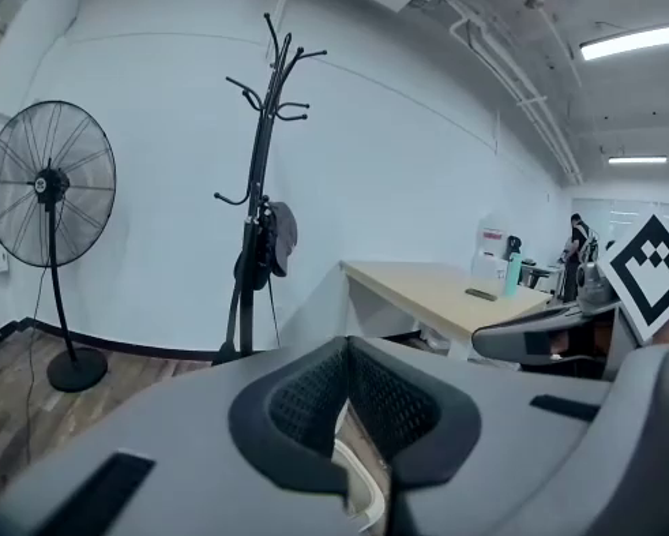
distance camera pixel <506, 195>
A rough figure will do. About 216 cm.
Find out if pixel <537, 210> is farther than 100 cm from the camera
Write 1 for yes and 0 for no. 1
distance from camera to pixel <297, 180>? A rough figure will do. The camera is 124 cm from pixel <297, 180>.
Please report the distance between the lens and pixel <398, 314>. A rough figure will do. The camera is 184 cm from pixel <398, 314>.
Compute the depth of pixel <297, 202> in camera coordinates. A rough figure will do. Its depth is about 128 cm.
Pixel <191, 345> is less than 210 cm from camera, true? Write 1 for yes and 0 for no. 1
